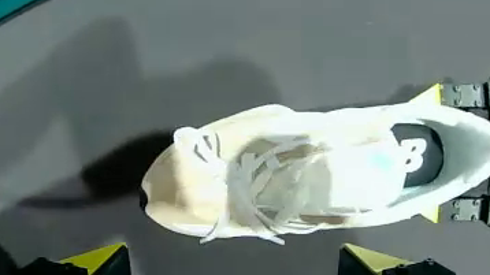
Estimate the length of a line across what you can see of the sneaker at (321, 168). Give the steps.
Physical size ≈ 8.1 cm
Edge pixels: (311, 110), (333, 229)
Size in the image = sqrt((333 - 311)^2 + (229 - 110)^2) = 121 px
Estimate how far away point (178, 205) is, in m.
0.211
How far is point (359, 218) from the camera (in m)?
0.176
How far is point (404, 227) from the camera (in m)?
0.263
